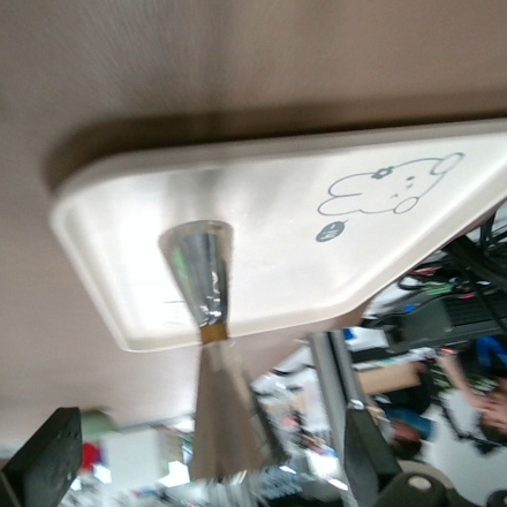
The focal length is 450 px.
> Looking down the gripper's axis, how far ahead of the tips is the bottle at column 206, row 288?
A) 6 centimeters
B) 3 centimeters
A) 6 centimeters
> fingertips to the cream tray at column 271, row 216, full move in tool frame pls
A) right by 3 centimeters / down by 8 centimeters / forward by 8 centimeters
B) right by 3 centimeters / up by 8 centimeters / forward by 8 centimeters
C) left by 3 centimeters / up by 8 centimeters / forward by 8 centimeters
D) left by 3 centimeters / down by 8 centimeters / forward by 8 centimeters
B) right by 3 centimeters / up by 8 centimeters / forward by 8 centimeters
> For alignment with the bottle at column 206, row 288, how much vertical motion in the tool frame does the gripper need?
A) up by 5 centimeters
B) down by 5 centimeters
A) up by 5 centimeters
